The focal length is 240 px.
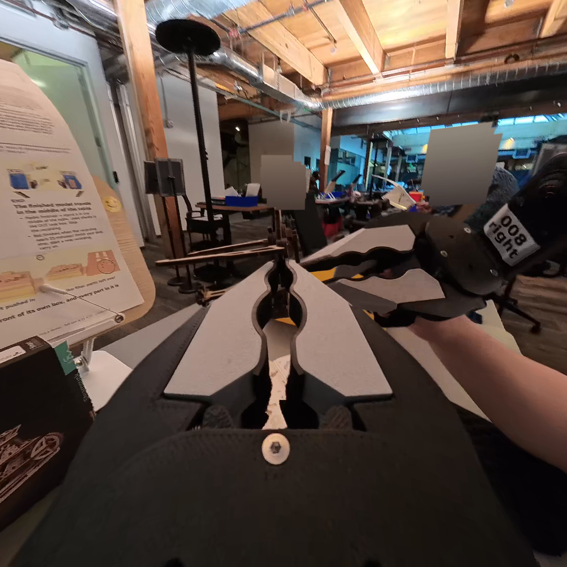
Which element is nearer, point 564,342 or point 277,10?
point 564,342

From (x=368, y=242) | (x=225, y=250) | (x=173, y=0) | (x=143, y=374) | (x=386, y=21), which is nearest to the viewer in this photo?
(x=143, y=374)

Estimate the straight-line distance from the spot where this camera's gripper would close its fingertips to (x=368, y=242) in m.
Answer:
0.07

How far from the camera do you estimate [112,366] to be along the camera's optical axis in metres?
0.45

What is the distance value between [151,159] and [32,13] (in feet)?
6.12

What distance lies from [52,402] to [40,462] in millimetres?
66

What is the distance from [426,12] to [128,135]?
5.04m

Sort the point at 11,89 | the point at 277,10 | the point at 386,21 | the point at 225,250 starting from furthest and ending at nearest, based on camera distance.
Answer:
1. the point at 386,21
2. the point at 277,10
3. the point at 11,89
4. the point at 225,250

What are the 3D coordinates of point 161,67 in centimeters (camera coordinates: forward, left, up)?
(312.0, 159.4, 283.7)

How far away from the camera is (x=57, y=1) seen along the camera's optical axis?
2.29 m

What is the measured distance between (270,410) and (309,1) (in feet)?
16.98

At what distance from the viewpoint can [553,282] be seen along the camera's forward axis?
2.73 meters

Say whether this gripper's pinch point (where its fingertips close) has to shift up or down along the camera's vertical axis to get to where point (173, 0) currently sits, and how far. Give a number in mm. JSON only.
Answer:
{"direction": "up", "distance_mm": 2670}

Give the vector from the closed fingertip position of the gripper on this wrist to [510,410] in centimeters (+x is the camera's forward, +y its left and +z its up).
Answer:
(9.4, -23.6, -14.6)

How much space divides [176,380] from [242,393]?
1.9cm

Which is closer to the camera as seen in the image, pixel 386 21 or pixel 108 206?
pixel 108 206

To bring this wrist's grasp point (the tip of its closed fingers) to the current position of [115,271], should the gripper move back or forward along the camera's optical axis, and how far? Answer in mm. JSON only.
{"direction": "forward", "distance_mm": 213}

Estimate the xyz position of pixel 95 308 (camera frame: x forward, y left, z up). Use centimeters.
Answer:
(33.6, 26.6, -3.5)

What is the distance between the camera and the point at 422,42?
4.44 meters

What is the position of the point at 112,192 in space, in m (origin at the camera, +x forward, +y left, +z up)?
(0.382, 0.274, 0.147)

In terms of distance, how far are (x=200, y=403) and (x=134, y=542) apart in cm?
2.6

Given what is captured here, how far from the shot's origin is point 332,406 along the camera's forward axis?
0.216ft

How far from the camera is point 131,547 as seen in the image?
0.127 feet

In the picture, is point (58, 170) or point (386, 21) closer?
point (58, 170)

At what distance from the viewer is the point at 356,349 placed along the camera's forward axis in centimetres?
7.8

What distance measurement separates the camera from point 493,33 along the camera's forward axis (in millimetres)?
4032

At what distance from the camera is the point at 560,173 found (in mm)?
136
